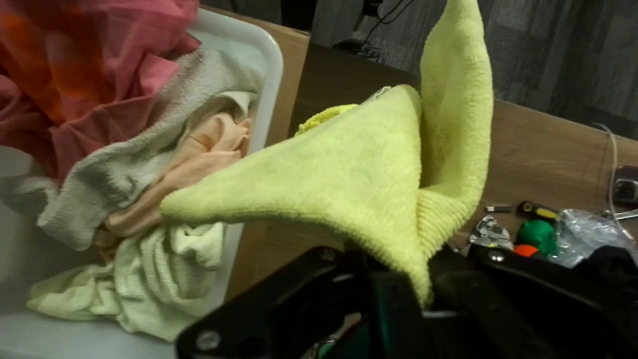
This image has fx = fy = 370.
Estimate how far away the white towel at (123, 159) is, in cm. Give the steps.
Real size ~ 23.3 cm
Edge pixels: (39, 216), (251, 73)
Apparent size = sqrt((251 - 39)**2 + (216 - 73)**2) = 256 px
Distance = focal length * real size / apparent size = 370 * 23.3 / 256 = 33.7 cm
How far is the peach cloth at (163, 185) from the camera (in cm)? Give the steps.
Real size ~ 16.9 cm
Edge pixels: (108, 230), (247, 119)
Apparent size = sqrt((247 - 108)**2 + (230 - 119)**2) = 178 px
Distance = focal length * real size / apparent size = 370 * 16.9 / 178 = 35.1 cm
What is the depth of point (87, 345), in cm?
35.4
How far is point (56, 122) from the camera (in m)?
0.341
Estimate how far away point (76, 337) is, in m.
0.362
